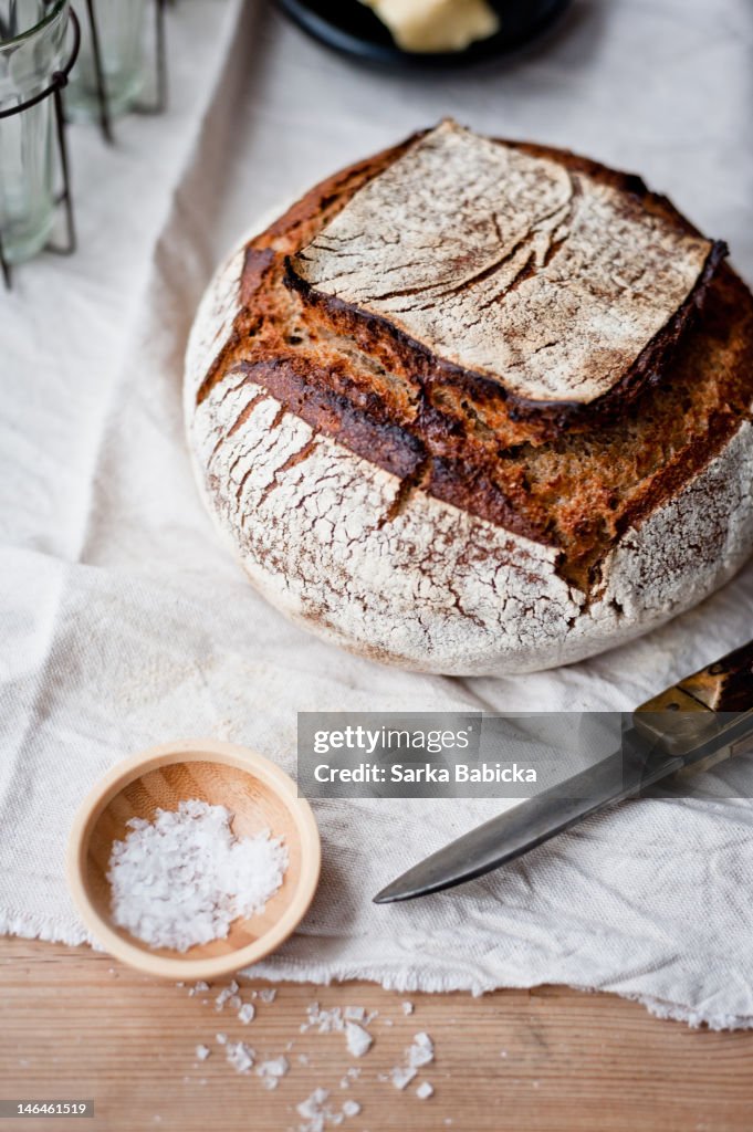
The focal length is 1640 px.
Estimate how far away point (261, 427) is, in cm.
55.2
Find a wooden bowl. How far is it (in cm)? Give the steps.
Pixel: (167, 792)
Edge pixels: (69, 855), (319, 841)
Size in the image = √((319 − 69)² + (855 − 841)²) = 250 px
Physical size ≈ 8.0 cm
Depth = focal length × physical size / size in the image = 1640 × 8.0 / 250 = 52.5 cm
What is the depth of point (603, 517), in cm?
54.0
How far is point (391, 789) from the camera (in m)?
0.56
